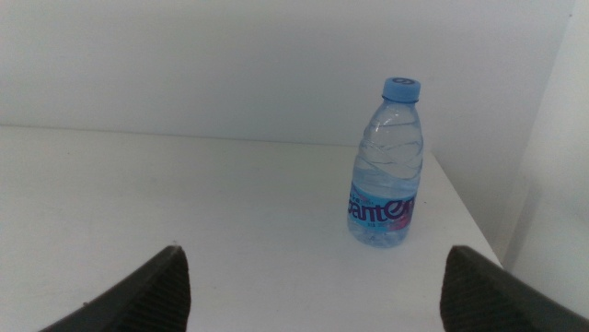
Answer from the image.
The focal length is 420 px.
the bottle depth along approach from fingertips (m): 0.248
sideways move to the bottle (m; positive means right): +0.076
